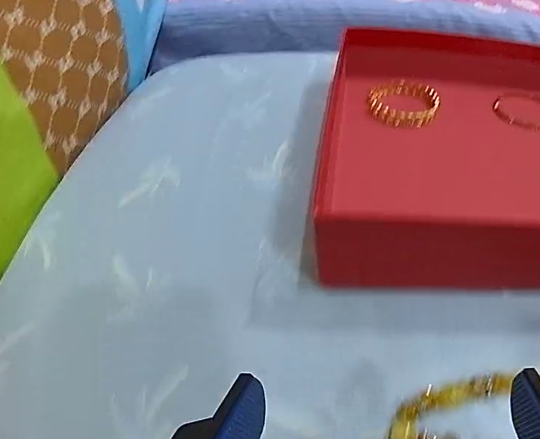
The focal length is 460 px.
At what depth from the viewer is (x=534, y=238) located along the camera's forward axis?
17.3 centimetres

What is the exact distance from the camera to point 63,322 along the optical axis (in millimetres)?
226

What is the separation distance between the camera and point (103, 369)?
20.2cm

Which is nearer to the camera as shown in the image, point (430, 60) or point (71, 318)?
point (71, 318)

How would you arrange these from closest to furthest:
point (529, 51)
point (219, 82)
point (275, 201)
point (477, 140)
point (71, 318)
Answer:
point (71, 318), point (275, 201), point (477, 140), point (529, 51), point (219, 82)

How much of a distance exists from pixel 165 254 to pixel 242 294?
5.6 cm

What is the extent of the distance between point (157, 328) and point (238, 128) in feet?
0.574

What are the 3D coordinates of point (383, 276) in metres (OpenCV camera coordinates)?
(0.053, 0.026, 0.206)

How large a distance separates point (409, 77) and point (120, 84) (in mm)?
265

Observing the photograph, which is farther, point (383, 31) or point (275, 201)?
point (383, 31)

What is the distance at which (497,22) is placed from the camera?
1.372 feet

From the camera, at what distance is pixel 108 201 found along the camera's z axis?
29.5 cm

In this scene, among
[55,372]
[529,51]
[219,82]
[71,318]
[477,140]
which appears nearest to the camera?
[55,372]

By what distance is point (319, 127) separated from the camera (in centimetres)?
33.0

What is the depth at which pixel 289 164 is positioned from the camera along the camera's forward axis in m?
0.300

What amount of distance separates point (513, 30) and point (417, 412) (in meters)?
0.433

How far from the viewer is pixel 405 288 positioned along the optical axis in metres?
0.211

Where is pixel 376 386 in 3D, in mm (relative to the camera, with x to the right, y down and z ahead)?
(43, 71, 180)

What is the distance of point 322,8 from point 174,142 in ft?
0.788

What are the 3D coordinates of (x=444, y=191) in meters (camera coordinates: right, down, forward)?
(0.105, -0.018, 0.262)

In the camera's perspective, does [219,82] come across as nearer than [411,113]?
No

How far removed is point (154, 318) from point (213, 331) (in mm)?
33

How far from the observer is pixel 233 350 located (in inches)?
7.96
